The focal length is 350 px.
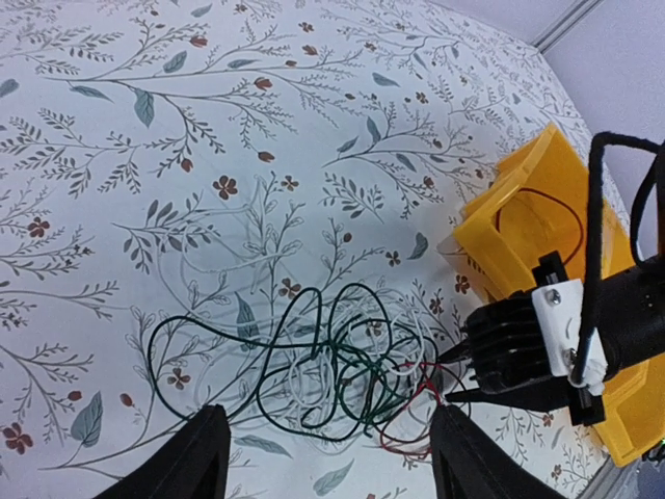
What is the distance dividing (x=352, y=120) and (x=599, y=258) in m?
0.235

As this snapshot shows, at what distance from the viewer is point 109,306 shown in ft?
0.568

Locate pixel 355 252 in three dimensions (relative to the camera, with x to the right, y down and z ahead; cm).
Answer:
(1.9, 0.5, 24.7)

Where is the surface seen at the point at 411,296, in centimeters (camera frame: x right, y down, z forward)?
(6.1, 3.8, 25.3)

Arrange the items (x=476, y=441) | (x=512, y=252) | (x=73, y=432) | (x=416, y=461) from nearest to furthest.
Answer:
(x=476, y=441), (x=73, y=432), (x=416, y=461), (x=512, y=252)

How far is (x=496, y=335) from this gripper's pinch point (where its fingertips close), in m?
0.070

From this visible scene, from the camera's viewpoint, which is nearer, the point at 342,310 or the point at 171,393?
the point at 171,393

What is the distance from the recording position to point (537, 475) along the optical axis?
0.242 m

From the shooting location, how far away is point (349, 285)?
236 millimetres

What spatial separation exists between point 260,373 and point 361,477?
0.312 ft

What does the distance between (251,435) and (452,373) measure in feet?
0.495

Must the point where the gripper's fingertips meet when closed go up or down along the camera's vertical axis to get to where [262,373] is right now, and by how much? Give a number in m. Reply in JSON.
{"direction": "down", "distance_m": 0.020}

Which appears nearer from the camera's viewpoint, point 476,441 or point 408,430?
point 476,441

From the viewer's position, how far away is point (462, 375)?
0.810 feet

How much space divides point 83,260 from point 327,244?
0.159 meters

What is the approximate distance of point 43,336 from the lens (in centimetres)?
15.1

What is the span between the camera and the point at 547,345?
114mm

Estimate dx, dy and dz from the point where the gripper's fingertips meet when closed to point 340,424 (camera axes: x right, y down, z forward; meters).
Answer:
(0.007, 0.060, 0.107)

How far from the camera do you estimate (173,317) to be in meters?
0.169

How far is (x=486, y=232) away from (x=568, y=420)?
0.234 meters

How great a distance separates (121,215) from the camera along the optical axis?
0.631 feet

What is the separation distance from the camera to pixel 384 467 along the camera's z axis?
0.656 ft

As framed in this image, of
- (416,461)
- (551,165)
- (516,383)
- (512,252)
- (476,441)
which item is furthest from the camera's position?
(551,165)

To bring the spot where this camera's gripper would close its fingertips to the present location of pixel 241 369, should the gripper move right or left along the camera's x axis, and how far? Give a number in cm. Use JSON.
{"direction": "left", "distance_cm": 5.1}

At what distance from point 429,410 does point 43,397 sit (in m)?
0.248

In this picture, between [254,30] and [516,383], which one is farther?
[254,30]

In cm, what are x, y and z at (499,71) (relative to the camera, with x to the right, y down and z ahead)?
(26.5, -26.9, 46.3)
